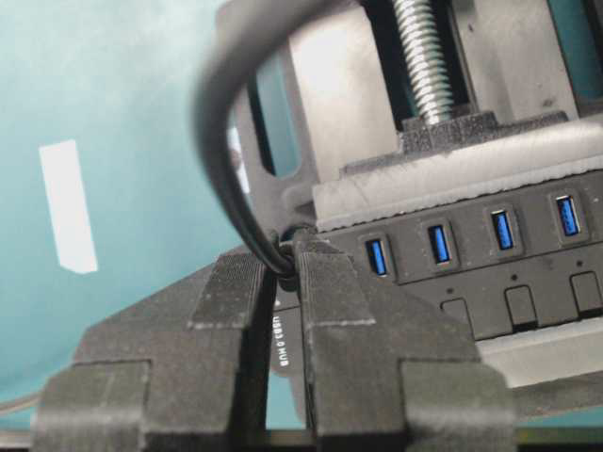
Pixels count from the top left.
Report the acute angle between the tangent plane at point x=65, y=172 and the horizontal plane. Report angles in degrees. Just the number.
0

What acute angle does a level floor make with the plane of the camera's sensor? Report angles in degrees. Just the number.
10

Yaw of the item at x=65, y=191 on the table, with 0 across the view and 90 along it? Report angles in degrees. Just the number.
78

